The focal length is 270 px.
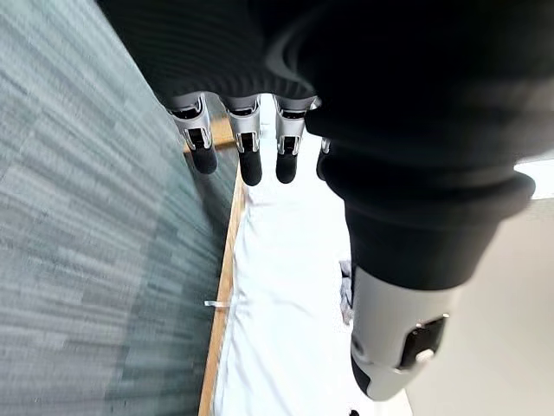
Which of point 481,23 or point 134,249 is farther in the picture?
point 134,249

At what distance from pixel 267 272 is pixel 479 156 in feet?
2.000

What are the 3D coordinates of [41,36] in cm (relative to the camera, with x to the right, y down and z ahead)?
(-50.3, -38.8, 55.5)

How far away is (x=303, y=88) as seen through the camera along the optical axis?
0.271 feet

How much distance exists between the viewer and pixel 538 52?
42mm

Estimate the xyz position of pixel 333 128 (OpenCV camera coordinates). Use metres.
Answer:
(0.012, -0.022, 0.063)

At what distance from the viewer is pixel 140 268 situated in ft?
2.425

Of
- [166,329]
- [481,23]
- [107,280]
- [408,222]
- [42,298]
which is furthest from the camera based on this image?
[166,329]

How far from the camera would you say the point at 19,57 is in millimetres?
516

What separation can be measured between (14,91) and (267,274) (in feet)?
2.015

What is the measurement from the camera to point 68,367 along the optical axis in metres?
0.554

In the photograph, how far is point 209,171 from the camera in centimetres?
17.9

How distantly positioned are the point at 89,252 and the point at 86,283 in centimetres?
6.9

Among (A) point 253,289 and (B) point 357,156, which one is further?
(A) point 253,289

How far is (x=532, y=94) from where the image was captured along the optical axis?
0.150ft

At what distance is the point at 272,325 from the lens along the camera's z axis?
574 millimetres

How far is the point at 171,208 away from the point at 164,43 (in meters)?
0.856

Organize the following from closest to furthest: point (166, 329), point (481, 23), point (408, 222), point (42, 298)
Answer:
point (481, 23) < point (408, 222) < point (42, 298) < point (166, 329)

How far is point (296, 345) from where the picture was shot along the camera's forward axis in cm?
54.9

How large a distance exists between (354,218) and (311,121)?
1.13 inches

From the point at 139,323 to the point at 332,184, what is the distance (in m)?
0.806

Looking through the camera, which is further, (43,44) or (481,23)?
(43,44)

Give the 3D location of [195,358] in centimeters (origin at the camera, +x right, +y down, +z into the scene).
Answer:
(-29.4, 45.1, 91.1)
